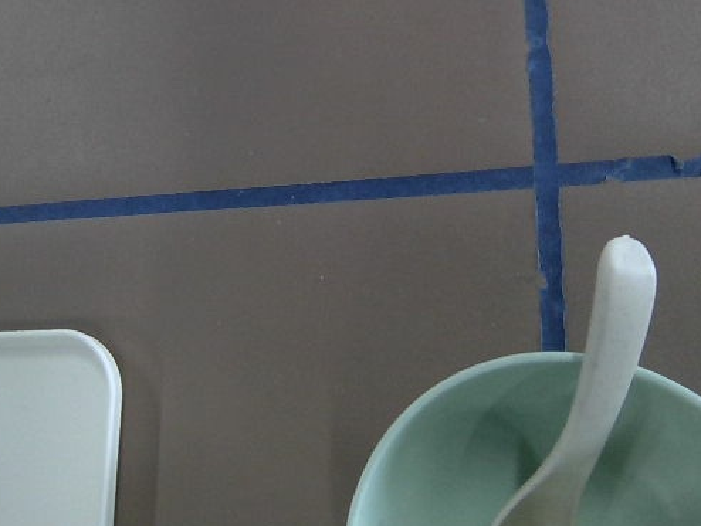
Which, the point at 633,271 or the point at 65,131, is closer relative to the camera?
the point at 633,271

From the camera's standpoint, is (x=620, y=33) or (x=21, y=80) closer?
(x=620, y=33)

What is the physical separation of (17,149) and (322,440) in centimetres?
24.1

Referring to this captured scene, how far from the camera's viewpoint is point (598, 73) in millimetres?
276

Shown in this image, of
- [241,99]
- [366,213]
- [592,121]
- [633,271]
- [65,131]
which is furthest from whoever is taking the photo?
[65,131]

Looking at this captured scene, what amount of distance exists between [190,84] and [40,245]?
119 mm

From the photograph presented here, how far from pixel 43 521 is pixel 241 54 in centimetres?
24.9

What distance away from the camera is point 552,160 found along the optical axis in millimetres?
275

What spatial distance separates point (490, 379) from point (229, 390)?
13.5 cm

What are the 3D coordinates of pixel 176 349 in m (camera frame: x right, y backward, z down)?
(-0.083, -0.313, 0.041)

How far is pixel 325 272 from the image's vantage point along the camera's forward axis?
29.7 centimetres

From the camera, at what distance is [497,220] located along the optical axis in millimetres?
278

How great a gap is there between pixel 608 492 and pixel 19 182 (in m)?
0.330

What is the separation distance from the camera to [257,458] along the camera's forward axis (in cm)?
29.1

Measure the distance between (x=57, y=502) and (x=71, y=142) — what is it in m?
0.186

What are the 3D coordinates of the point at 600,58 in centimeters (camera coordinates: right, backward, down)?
(10.6, -27.7, -8.7)

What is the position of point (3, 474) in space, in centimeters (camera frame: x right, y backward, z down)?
(-17.3, -32.7, 10.5)

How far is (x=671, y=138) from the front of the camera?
0.263 meters

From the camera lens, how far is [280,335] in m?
0.298

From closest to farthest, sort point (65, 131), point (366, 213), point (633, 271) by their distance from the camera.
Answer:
point (633, 271) → point (366, 213) → point (65, 131)

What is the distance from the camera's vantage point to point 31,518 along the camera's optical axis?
1.039 feet

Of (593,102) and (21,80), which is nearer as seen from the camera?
(593,102)

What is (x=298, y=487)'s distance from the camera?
28.3cm
